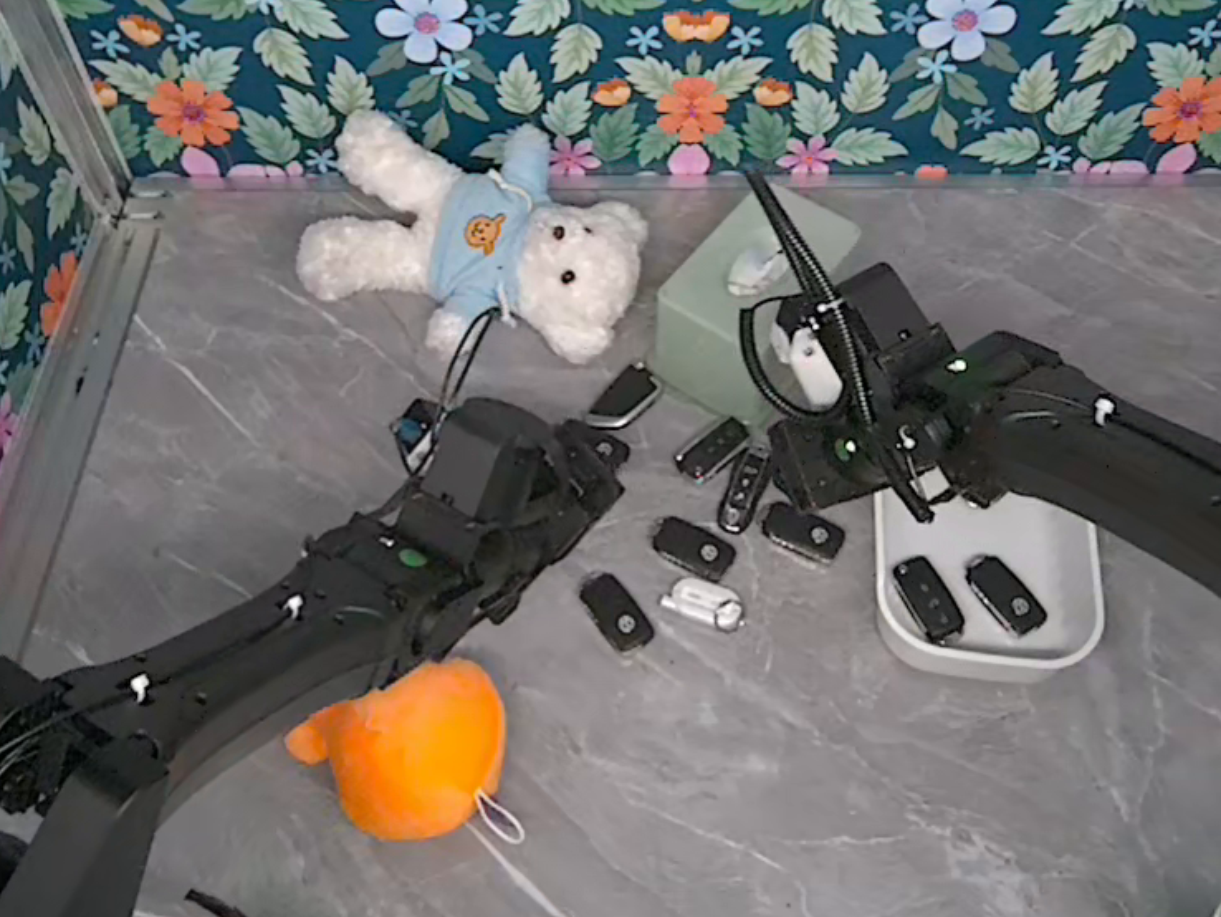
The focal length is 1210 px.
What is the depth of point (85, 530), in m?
0.991
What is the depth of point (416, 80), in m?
1.164
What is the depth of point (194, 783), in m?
0.501
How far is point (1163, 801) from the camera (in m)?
0.847
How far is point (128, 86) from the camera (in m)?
1.168
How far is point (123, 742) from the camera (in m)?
0.462
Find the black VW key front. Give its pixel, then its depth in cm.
(622, 626), 91.9 cm
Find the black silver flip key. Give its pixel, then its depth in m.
(634, 393), 1.050 m
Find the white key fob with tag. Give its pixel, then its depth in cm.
(722, 608), 93.1 cm
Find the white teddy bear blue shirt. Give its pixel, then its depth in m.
(498, 249), 1.065 m
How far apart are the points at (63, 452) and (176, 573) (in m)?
0.189
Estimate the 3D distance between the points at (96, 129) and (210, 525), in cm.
44.3
